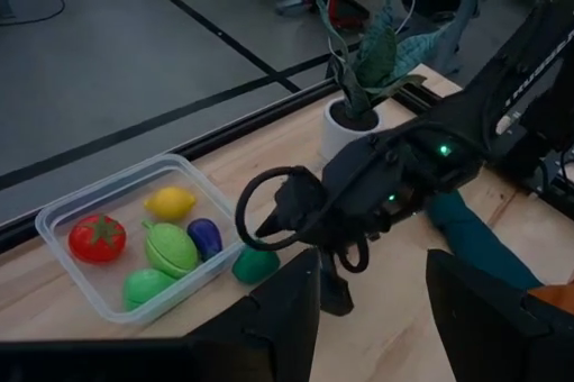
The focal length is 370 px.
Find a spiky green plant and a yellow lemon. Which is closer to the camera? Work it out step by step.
Spiky green plant: pixel (370, 76), depth ≈ 50.9 cm
Yellow lemon: pixel (171, 202), depth ≈ 45.5 cm
Depths: 45.5 < 50.9
Closer to the camera: yellow lemon
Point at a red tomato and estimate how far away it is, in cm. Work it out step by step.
Position in the image: (98, 236)
Endpoints: (97, 215), (97, 262)
Apparent size = 262 - 215 = 47 px
Actual size ≈ 5.3 cm
Depth = focal length × actual size / apparent size = 370 × 5.3 / 47 = 41.7 cm
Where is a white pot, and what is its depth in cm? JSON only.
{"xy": [337, 135], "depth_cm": 57.2}
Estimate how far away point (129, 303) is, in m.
0.373
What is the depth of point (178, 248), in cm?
41.1
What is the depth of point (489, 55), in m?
3.253
